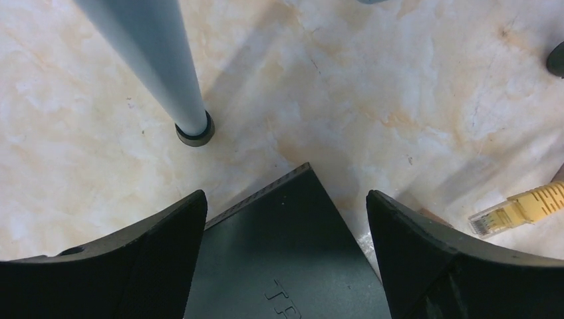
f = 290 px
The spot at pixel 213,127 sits 0.159 m from the camera.
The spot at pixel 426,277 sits 0.085 m from the camera.
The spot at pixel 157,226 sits 0.095 m from the camera.
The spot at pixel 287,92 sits 0.159 m from the camera.
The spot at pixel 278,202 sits 0.142 m from the camera.
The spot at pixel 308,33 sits 0.155 m from the camera.
